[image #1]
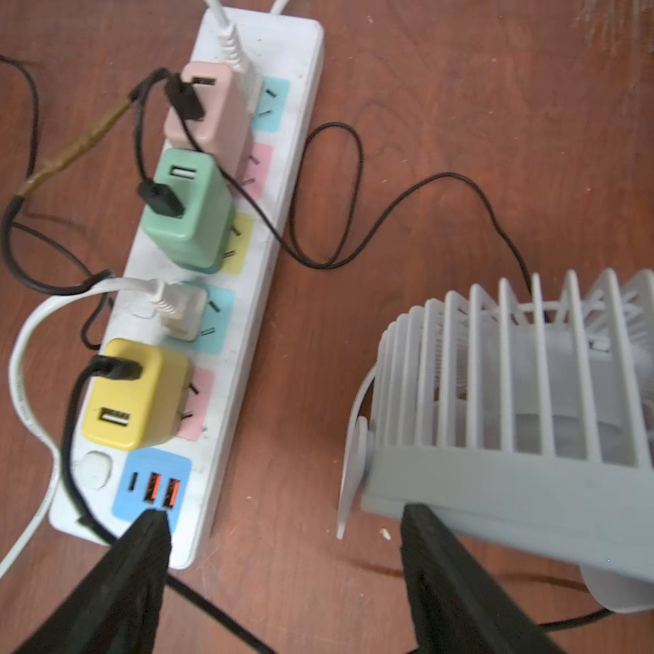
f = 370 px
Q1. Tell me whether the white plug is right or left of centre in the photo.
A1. left

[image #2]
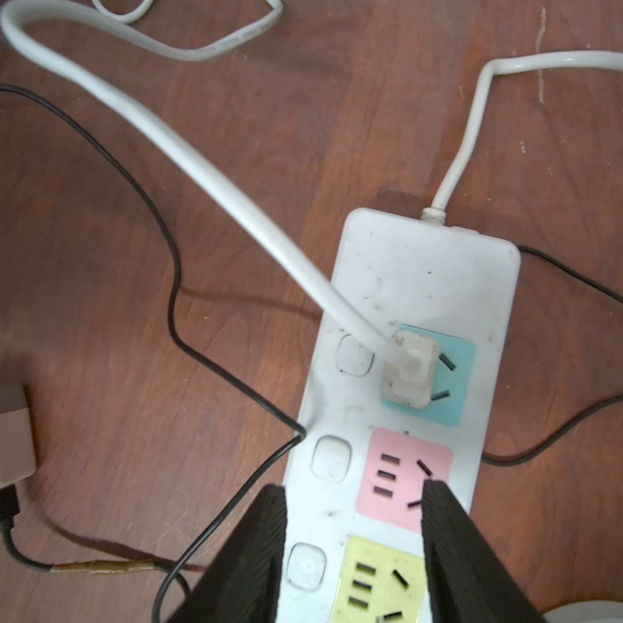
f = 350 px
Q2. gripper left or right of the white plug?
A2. left

